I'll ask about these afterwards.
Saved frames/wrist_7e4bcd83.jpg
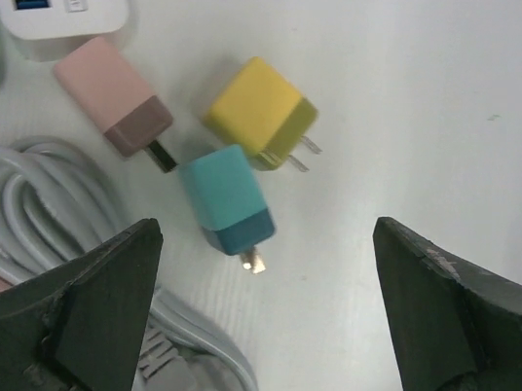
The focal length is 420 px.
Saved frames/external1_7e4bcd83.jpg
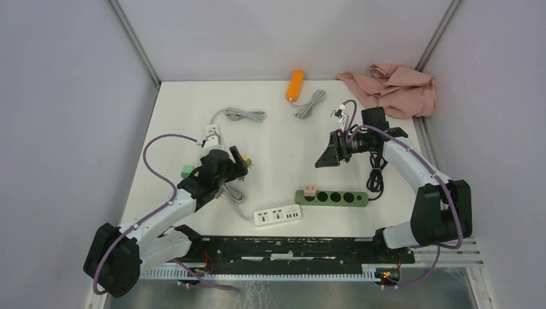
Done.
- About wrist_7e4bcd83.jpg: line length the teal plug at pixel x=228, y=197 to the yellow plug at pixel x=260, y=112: 5 cm
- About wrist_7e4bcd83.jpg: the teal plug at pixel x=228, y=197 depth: 19 cm
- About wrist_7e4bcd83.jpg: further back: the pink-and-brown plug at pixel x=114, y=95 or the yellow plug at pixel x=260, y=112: The yellow plug
